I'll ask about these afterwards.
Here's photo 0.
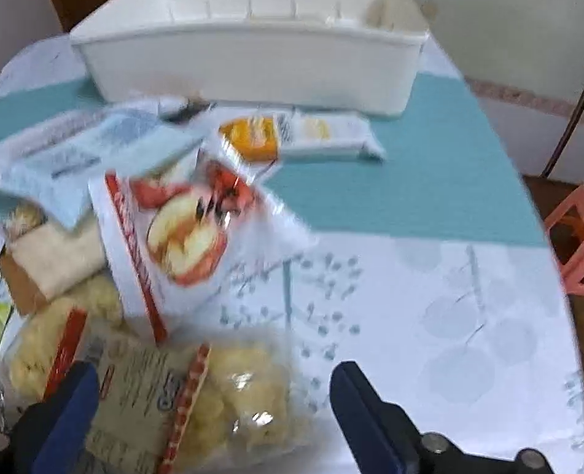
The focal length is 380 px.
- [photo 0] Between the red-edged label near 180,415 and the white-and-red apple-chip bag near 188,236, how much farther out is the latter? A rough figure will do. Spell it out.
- thirty-nine millimetres
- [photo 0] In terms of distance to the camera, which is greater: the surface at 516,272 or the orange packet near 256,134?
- the orange packet near 256,134
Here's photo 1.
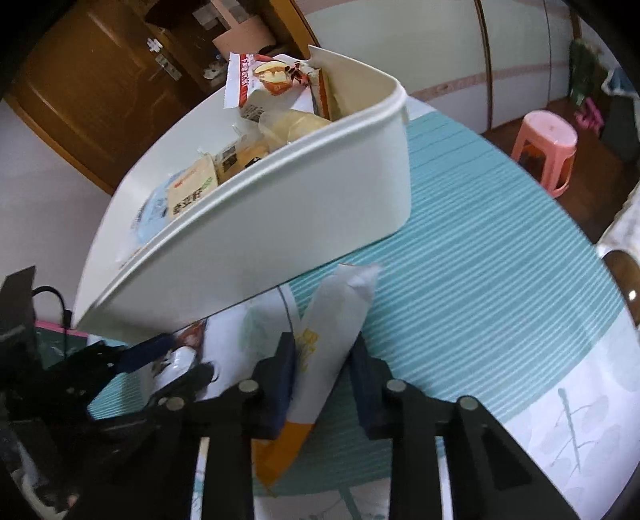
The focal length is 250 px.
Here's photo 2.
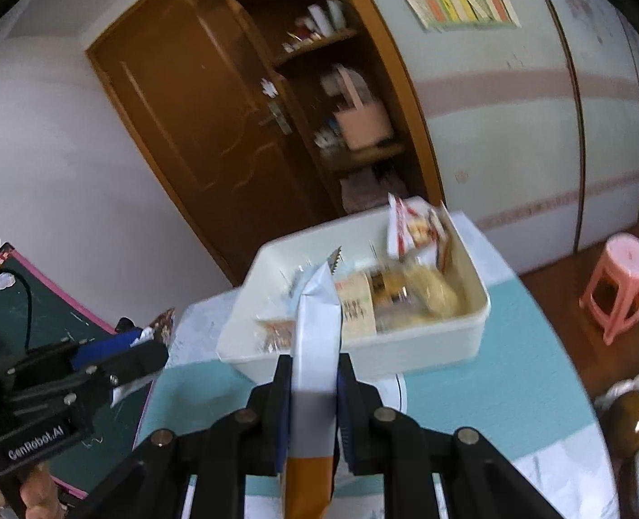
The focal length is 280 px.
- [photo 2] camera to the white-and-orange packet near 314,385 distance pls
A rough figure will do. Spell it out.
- ninety-seven millimetres
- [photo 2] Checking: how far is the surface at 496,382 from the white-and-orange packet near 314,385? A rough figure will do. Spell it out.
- two hundred forty millimetres
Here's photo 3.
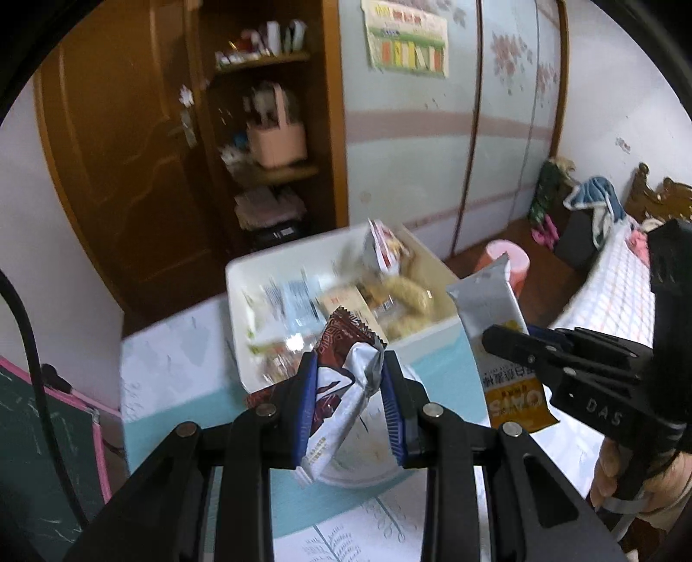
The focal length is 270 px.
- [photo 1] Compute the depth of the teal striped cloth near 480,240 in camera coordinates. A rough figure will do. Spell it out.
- one hundred twenty millimetres
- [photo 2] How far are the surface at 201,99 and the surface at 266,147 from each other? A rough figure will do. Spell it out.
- four hundred sixty-four millimetres
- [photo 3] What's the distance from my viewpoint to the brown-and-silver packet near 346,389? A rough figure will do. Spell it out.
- one hundred six millimetres
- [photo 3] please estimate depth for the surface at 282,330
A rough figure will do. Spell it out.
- three hundred fifty-one millimetres
